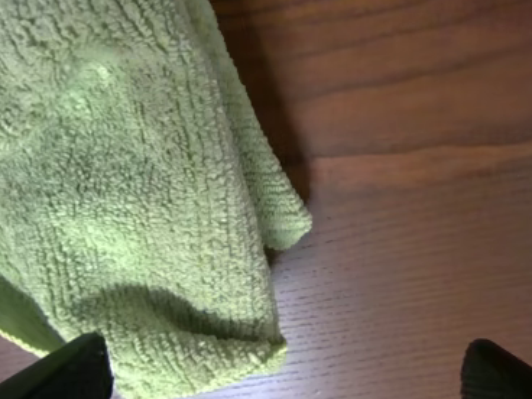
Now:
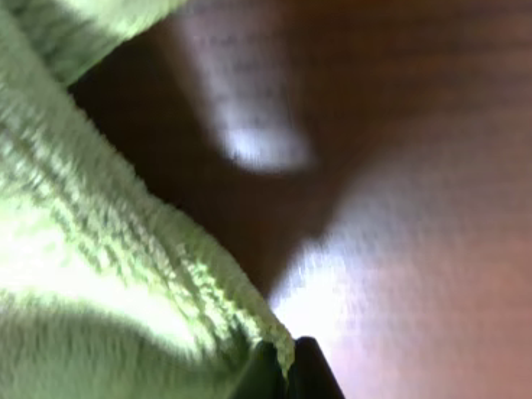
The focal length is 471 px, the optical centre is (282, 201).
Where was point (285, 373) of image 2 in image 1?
on the gripper
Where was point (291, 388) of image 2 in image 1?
on the gripper
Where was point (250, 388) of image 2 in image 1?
on the gripper
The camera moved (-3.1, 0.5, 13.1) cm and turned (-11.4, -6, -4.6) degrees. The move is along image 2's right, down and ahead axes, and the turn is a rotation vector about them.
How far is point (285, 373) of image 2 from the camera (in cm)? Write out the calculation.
Same point in image 1: it moves with the camera, so can't triangulate
Estimated depth ≈ 8.0 cm
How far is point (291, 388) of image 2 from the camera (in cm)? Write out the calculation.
Same point in image 1: it moves with the camera, so can't triangulate
Estimated depth ≈ 7.4 cm
